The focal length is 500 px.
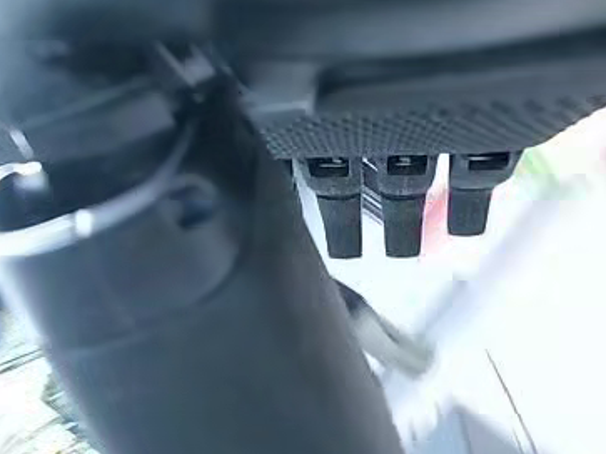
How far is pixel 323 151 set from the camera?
0.087 metres

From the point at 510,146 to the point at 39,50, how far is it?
6.4cm

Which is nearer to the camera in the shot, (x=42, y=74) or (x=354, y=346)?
(x=42, y=74)

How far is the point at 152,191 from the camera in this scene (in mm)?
52

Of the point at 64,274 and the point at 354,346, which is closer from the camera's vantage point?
the point at 64,274

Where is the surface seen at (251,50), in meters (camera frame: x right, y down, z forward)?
(-0.005, -0.017, 0.052)

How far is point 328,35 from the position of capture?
51 millimetres

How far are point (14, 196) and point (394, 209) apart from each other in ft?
0.358

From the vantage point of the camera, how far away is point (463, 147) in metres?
0.080

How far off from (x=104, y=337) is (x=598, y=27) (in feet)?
0.193

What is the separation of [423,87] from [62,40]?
0.037 meters

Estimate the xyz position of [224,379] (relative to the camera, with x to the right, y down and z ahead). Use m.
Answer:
(-0.009, 0.018, 0.058)

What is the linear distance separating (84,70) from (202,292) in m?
0.023

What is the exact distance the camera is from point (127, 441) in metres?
0.060

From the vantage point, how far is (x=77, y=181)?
0.054 meters

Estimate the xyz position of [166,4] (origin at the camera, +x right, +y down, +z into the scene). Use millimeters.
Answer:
(-12, -19, 48)

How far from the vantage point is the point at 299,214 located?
0.068 meters

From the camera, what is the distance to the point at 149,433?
60 millimetres

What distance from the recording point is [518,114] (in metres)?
0.068

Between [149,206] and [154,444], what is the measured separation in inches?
1.19
